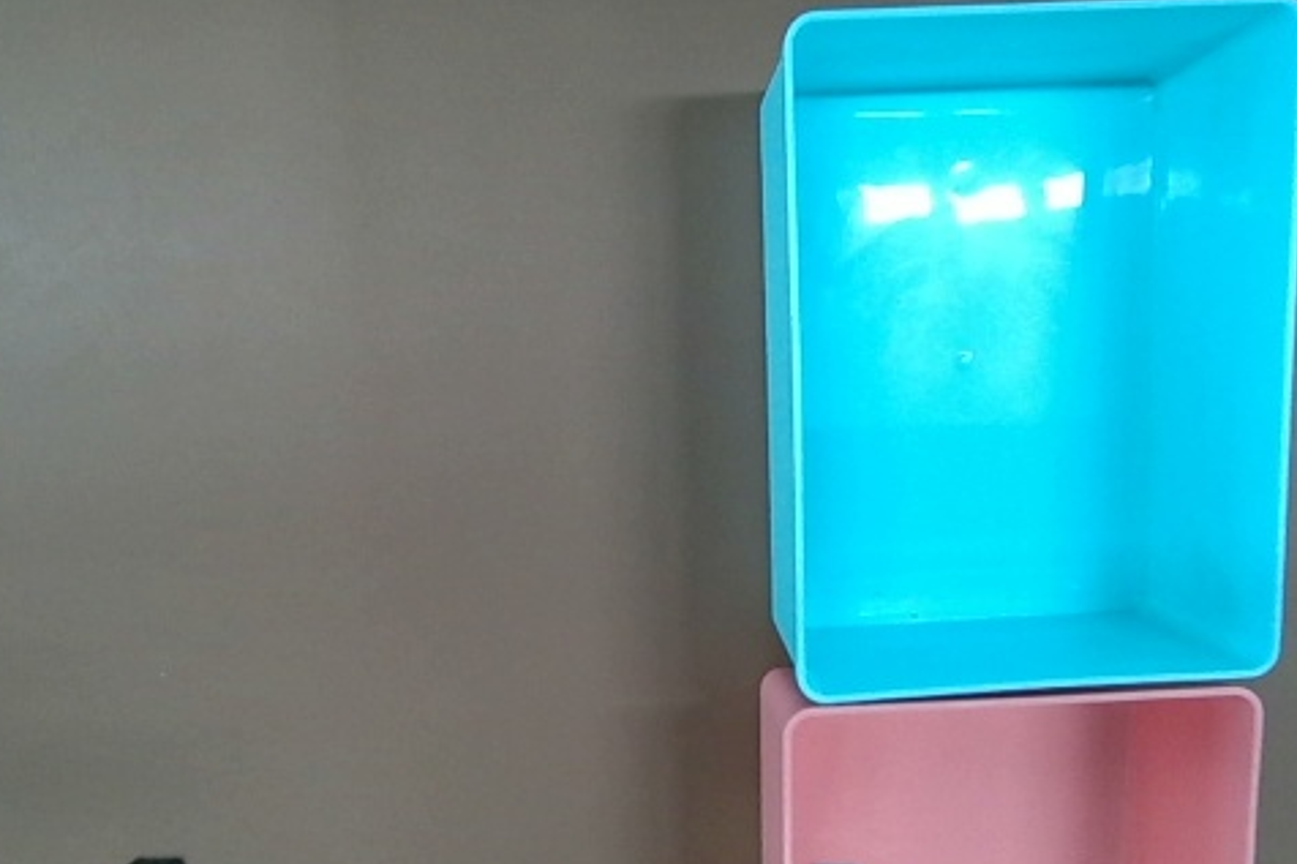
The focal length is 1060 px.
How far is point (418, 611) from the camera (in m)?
0.600
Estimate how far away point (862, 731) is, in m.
0.613
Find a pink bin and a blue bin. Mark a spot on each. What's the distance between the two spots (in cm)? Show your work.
Pink bin: pixel (1050, 843), depth ≈ 62.5 cm
Blue bin: pixel (1034, 227), depth ≈ 58.5 cm
Gap in the image plane ≈ 35.8 cm
Depth gap = 62.5 - 58.5 = 4.0 cm
Straight-line distance = √(gap in the image plane² + depth gap²) = √(35.8² + 4.0²) = 36.0 cm
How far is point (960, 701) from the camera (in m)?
0.508
